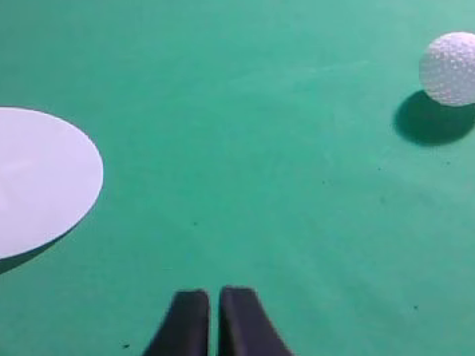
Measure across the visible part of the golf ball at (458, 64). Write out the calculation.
Physical size: about 3.9 cm
Opposite edges: (458, 32), (458, 106)
Size in the image = 106 - 32 = 74 px
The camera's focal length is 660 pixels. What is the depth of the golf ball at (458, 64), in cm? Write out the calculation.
Distance = focal length * physical size / size in the image = 660 * 3.9 / 74 = 34.8 cm
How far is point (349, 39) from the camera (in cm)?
43.6
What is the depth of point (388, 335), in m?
0.261
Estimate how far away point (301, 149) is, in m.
0.353
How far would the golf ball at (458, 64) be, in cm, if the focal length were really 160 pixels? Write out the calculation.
Distance = focal length * physical size / size in the image = 160 * 3.9 / 74 = 8.4 cm
